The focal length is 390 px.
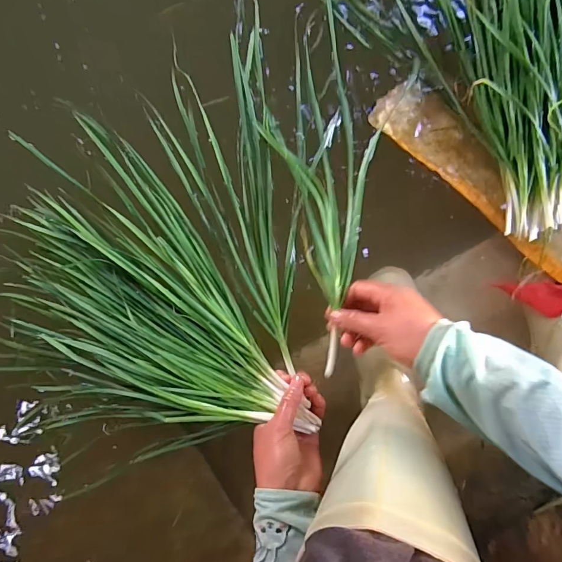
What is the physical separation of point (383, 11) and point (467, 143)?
0.164m

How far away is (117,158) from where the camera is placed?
460mm

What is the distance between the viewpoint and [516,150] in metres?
0.413

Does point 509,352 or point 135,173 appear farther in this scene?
point 135,173

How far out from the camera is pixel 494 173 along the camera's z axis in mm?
442

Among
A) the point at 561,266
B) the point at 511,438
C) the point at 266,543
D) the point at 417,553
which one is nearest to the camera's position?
the point at 417,553

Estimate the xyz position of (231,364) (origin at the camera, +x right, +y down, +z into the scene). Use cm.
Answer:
(-5.9, 9.7, 44.8)

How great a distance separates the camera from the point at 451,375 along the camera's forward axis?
318mm

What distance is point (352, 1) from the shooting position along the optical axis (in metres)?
0.427

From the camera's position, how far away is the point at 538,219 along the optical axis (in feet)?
1.394

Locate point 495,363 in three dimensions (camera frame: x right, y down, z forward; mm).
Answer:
(162, 63, 307)

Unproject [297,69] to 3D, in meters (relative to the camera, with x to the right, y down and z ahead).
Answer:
(0.016, -0.230, 0.438)

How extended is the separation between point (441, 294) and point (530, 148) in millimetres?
178

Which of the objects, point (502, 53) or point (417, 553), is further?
point (502, 53)

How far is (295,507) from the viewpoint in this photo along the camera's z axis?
36.9 centimetres

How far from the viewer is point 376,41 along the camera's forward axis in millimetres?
431

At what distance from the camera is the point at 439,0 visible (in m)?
0.418

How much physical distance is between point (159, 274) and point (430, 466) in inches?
13.35

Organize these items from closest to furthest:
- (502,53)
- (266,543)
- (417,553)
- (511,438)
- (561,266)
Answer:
1. (417,553)
2. (511,438)
3. (266,543)
4. (502,53)
5. (561,266)

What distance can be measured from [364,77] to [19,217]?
448mm

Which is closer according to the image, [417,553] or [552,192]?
[417,553]

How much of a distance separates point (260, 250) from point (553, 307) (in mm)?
322

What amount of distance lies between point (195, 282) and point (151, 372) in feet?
0.391
